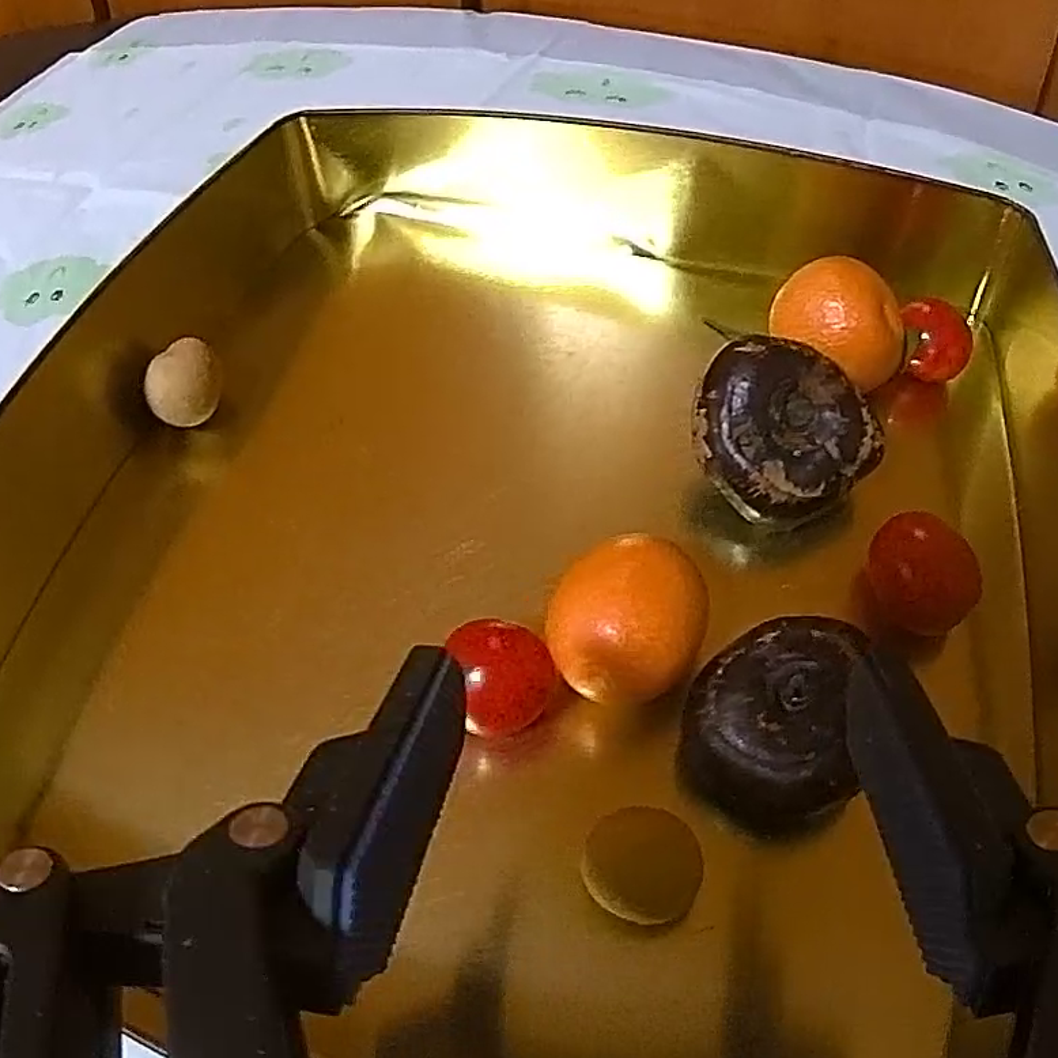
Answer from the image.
**Question:** If a printed copy of the photo were rotated by 180 degrees twice, where would the small pale beige fruit at x=180, y=374 be, right or left?
A. right
B. left
**Answer:** B

**Question:** When the small pale beige fruit at x=180, y=374 is pulled away from the dark round fruit at x=783, y=430, which side of the small pale beige fruit at x=180, y=374 goes first, right or left?
A. left
B. right
**Answer:** A

